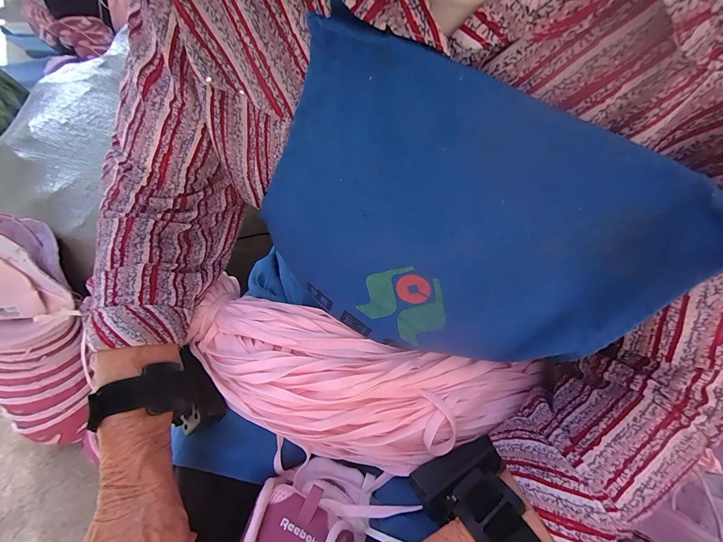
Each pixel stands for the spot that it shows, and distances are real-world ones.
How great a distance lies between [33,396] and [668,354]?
805mm

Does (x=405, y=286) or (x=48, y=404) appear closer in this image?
(x=405, y=286)

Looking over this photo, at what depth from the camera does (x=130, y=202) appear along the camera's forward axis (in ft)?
0.81

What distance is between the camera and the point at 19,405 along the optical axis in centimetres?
51.9

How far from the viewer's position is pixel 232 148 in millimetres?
226

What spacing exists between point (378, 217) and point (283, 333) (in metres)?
0.14

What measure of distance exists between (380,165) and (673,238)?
0.14 m

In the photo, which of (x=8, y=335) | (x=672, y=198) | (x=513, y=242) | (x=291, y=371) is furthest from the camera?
(x=8, y=335)

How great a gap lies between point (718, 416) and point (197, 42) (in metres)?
0.36

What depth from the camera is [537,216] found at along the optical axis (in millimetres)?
171

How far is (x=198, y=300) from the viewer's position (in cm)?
28.2

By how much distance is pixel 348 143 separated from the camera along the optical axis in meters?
0.19

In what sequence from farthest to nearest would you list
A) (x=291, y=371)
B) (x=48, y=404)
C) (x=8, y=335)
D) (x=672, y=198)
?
(x=48, y=404) > (x=8, y=335) > (x=291, y=371) > (x=672, y=198)

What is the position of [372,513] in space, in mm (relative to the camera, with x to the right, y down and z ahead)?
(9, 195, 256)

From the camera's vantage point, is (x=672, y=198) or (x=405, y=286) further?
(x=405, y=286)

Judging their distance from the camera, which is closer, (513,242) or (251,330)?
(513,242)

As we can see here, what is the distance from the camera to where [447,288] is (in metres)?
0.22

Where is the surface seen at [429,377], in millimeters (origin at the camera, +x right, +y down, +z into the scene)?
(55, 85, 254)

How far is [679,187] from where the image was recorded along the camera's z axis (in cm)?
13.1

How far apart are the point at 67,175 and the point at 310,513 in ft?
2.37

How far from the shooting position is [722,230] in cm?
12.6

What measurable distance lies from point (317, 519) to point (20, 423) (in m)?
0.61

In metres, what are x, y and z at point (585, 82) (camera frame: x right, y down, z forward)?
(0.098, -0.083, 0.139)
